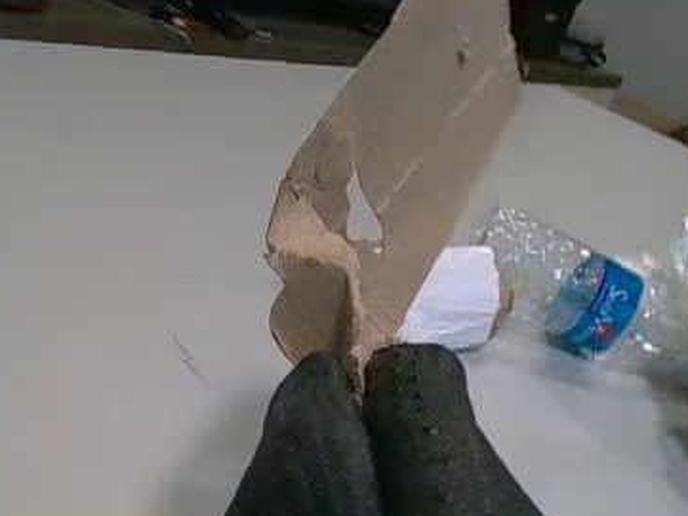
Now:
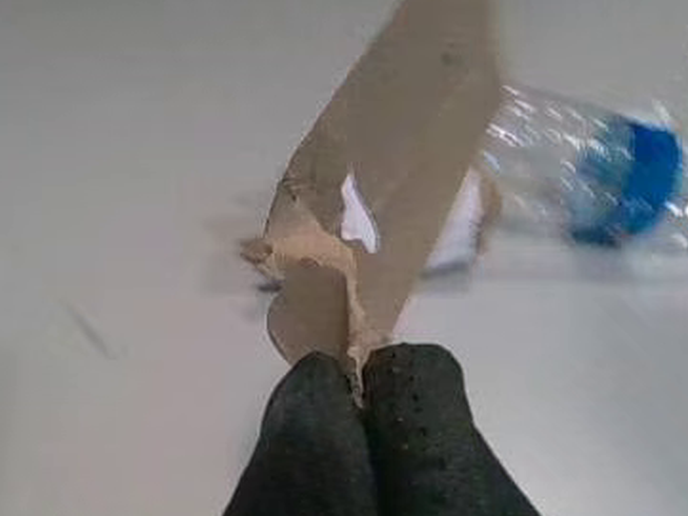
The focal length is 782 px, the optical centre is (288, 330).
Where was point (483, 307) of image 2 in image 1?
[479, 389]
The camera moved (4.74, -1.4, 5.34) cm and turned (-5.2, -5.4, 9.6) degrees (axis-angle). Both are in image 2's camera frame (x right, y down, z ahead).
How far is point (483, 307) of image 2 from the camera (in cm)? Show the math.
Same point in image 1: (479, 389)
Lens distortion: small
Corrected for the turn = (479, 389) rotated by (5.2, 5.4, -9.6) degrees = (560, 279)
Shift in x = 560 - 483 = 77 px
Pixels from centre = 560 - 288 = 272 px
Depth = (focal length × move right - pixels from centre × move ahead) / shift = (782 × 4.74 - 272 × 5.34) / 77 = (3706.68 - 1452.48) / 77 = 2254.2 / 77 = 29.3 cm
